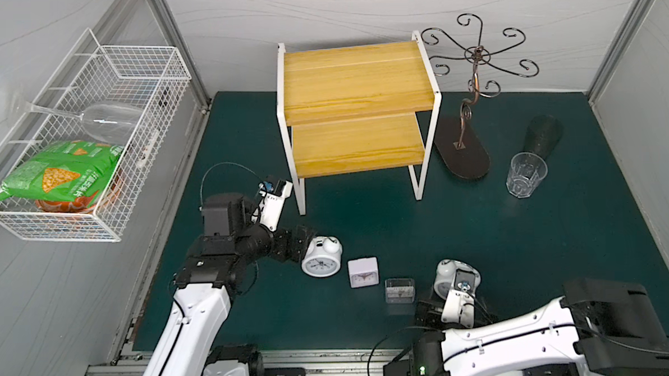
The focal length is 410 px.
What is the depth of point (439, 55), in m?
0.865
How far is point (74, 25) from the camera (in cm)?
74.5
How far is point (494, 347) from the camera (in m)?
0.491
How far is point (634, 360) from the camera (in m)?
0.418
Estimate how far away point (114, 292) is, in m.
0.843
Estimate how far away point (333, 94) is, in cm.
78.1
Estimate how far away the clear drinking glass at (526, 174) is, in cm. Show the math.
True span ≈ 11.3 cm
Edges: (522, 197), (531, 152)
Apparent span = √((531 − 522)² + (197 − 152)²) = 46 px
Distance = focal length × true span ÷ apparent span = 410 × 11.3 ÷ 46 = 100.7 cm
